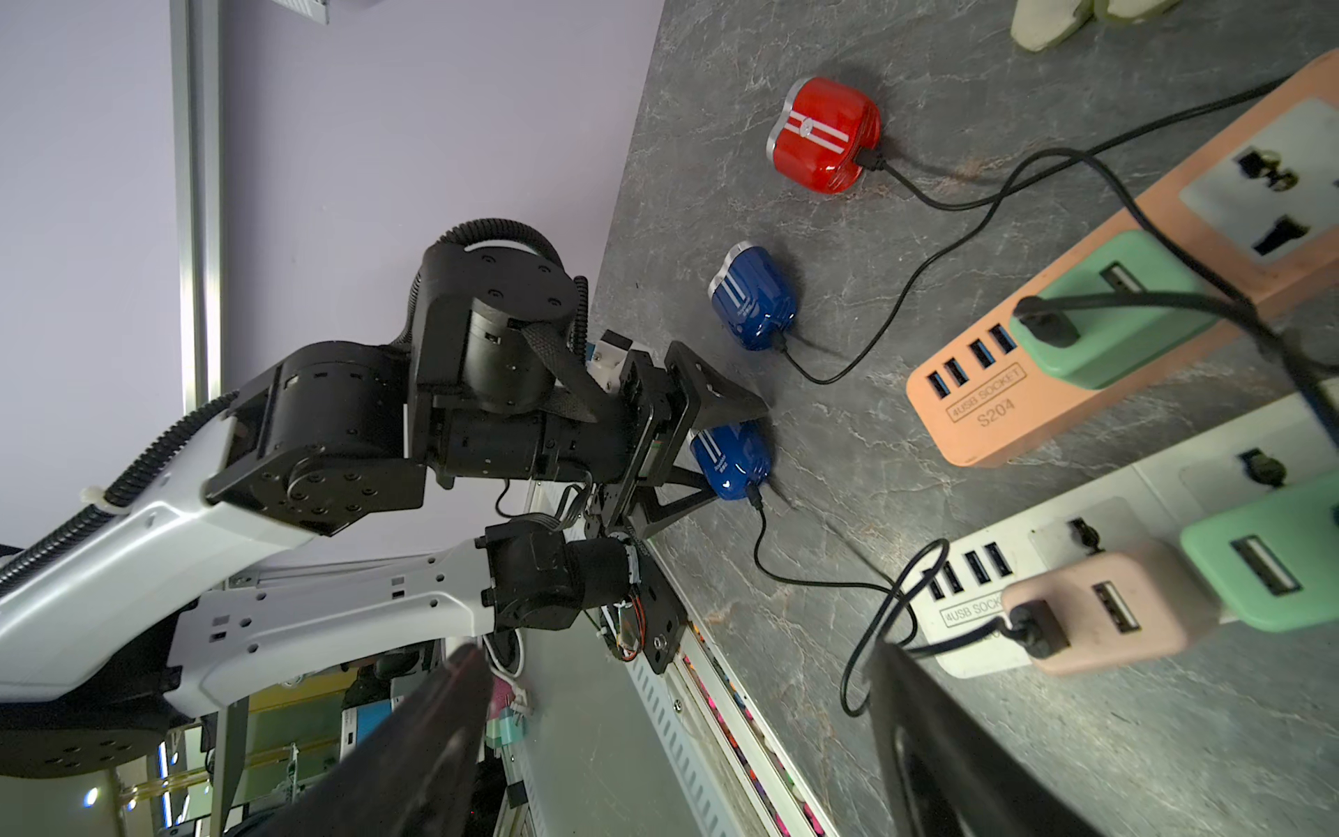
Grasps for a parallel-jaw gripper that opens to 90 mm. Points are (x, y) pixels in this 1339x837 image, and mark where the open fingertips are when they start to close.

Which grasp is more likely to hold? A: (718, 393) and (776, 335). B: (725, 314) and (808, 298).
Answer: B

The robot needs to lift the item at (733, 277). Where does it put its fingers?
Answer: [[746, 359], [810, 287]]

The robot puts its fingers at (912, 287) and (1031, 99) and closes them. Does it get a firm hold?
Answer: No

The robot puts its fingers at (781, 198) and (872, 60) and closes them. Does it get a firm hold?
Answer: Yes

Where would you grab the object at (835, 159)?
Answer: [[821, 206], [884, 90]]

